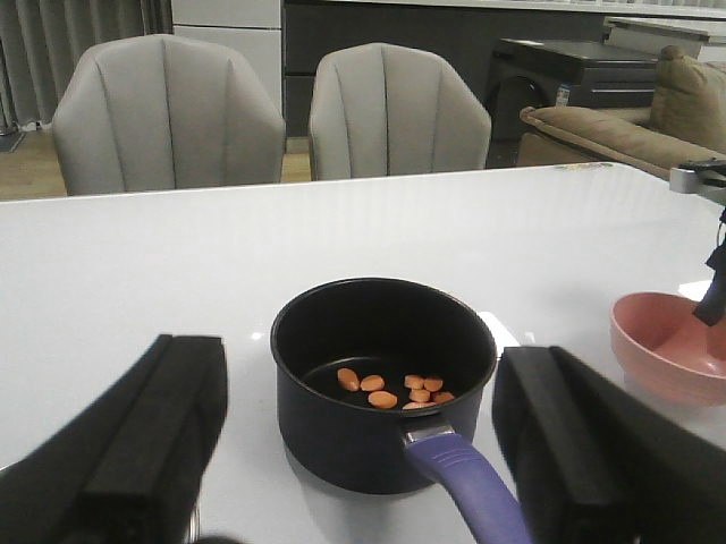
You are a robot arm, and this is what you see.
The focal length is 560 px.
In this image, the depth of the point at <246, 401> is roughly 46.8 cm.
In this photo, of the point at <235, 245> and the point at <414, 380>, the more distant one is the point at <235, 245>.
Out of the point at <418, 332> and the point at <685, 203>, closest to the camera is the point at <418, 332>.
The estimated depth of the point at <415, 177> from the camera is 100.0 cm.
